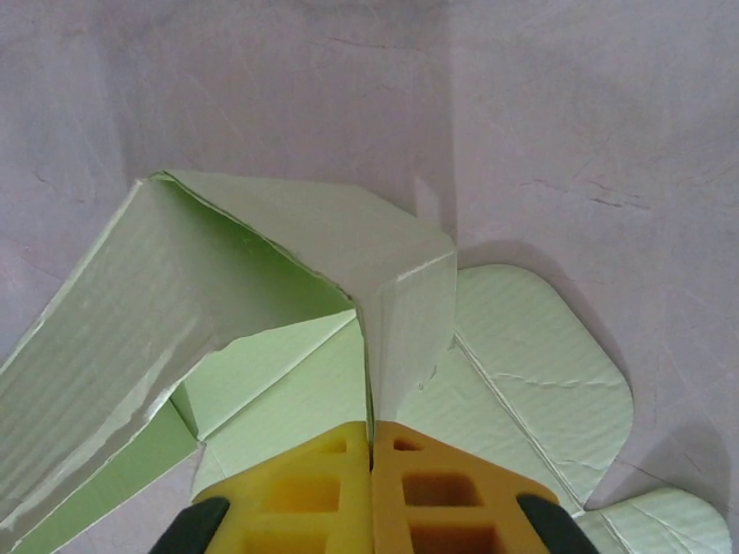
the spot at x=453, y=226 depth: 6.6 inches
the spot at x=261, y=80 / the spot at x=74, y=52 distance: 5.1 inches
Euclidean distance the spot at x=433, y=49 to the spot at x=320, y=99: 1.9 inches
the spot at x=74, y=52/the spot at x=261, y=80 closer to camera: The spot at x=261, y=80
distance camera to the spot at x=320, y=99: 7.3 inches
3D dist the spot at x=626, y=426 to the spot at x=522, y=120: 4.2 inches
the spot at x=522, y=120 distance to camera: 6.1 inches
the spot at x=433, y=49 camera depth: 6.5 inches
